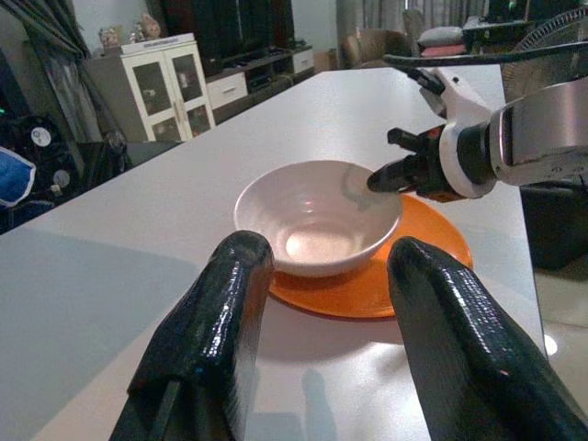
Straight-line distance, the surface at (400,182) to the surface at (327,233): 3.7 inches.
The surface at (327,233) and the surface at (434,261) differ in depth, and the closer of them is the surface at (434,261).
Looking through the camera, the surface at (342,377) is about 10.3 inches away.
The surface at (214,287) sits 2.7 inches from the camera.
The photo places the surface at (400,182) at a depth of 13.7 inches.
